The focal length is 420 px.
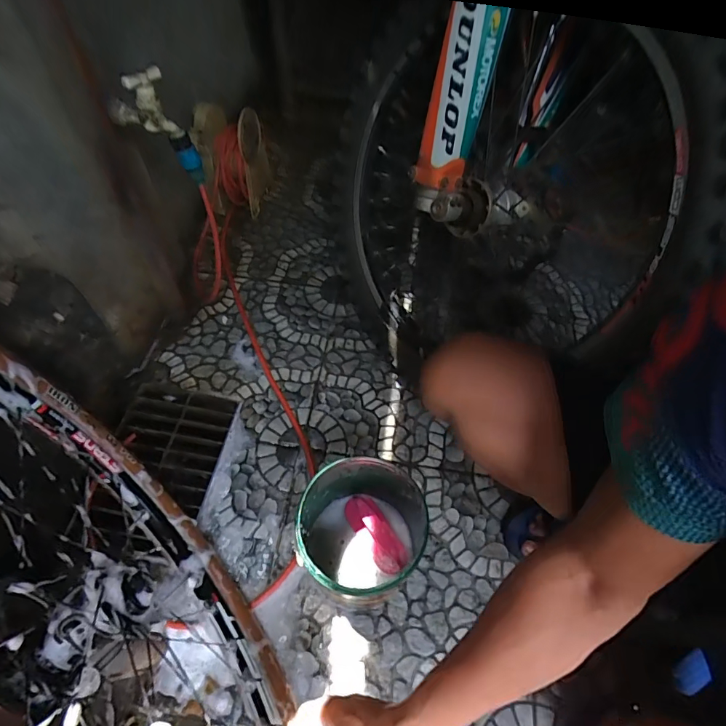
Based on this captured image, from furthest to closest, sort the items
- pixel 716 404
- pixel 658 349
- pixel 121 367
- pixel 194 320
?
pixel 194 320 > pixel 121 367 > pixel 658 349 > pixel 716 404

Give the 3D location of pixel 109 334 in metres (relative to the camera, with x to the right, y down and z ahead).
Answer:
(-0.463, -0.051, 0.775)

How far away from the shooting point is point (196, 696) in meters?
0.586

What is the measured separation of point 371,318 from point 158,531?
545 mm

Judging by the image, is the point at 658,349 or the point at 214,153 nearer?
the point at 658,349

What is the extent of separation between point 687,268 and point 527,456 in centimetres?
26.0

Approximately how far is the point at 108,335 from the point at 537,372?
72.7 centimetres

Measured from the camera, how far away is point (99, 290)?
0.729m

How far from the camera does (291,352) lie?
91.5 cm

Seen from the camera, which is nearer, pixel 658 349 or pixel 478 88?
pixel 658 349

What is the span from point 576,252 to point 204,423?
3.017 feet

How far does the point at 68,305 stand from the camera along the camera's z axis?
65.4 cm

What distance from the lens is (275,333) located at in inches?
37.14

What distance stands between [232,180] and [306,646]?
100.4 centimetres

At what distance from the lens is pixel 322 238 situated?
1116 millimetres

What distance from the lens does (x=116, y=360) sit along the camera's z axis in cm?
82.9

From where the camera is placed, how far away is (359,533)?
0.680m

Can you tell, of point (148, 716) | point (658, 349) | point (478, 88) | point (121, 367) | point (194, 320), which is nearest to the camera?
point (658, 349)

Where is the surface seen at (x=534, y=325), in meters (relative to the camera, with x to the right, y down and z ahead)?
(0.377, -0.083, 0.934)

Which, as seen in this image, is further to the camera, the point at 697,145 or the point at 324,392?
the point at 324,392

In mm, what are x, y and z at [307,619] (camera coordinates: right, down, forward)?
(-84, 385, 637)

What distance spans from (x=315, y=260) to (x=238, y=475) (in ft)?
1.868

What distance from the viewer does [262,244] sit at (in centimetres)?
109.1
